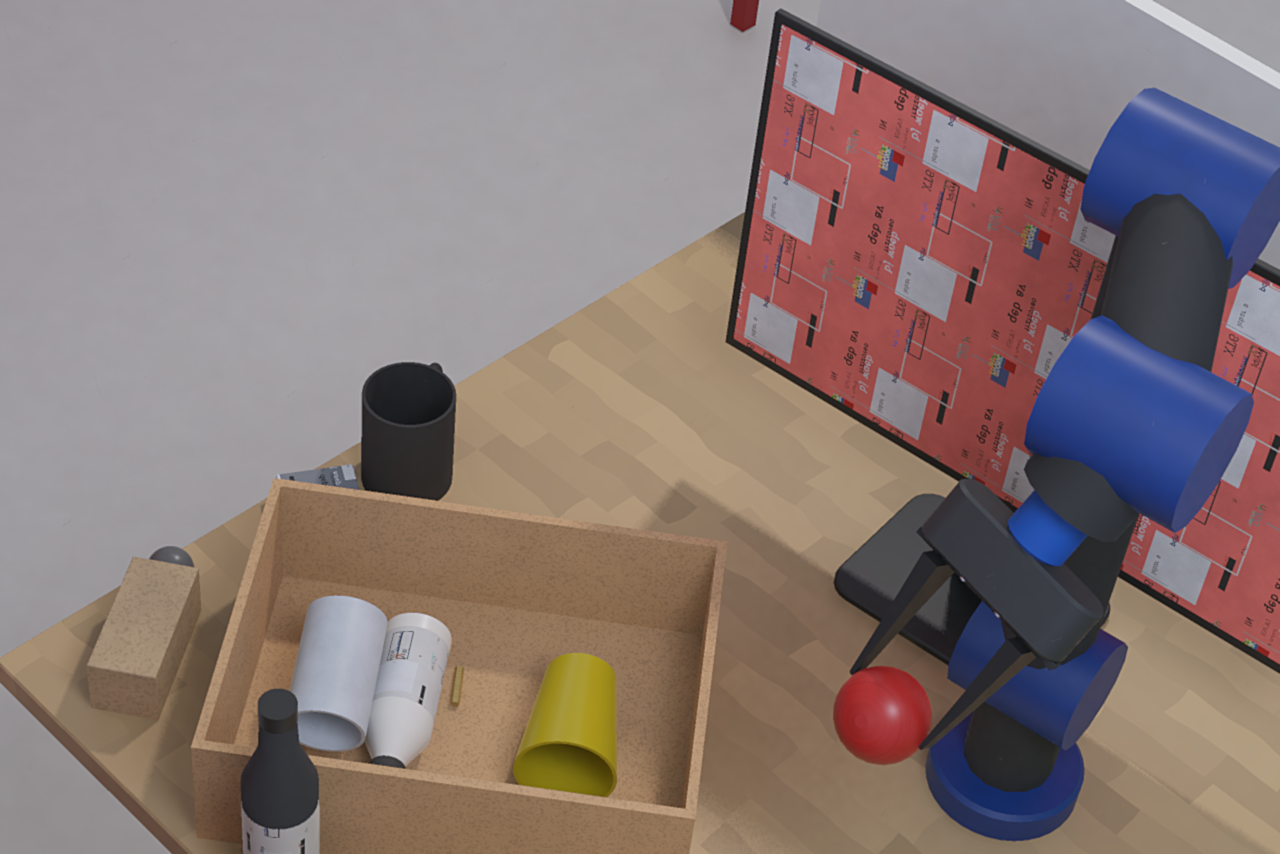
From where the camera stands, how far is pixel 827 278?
2.174 meters

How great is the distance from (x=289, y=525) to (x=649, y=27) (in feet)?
7.333

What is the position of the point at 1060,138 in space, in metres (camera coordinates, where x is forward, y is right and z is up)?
(2.397, 0.410, 0.281)

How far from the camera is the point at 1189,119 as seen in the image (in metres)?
1.654

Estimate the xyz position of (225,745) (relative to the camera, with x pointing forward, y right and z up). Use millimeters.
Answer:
(1938, -326, -251)

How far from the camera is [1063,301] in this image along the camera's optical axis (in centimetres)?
200.9

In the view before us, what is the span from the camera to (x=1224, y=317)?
1.911 metres

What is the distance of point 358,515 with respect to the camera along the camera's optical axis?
215.7 centimetres

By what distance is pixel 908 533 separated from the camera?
2320 millimetres

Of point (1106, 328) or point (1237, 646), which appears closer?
point (1106, 328)

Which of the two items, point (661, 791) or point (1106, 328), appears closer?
point (1106, 328)

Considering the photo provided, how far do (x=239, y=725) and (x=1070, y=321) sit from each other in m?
0.778

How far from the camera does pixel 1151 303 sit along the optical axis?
5.236 feet

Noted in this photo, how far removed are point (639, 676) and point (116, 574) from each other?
1287 mm

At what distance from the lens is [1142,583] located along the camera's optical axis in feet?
6.962

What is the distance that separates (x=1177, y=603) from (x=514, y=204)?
195.2 cm

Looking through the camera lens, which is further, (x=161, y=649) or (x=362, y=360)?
(x=362, y=360)
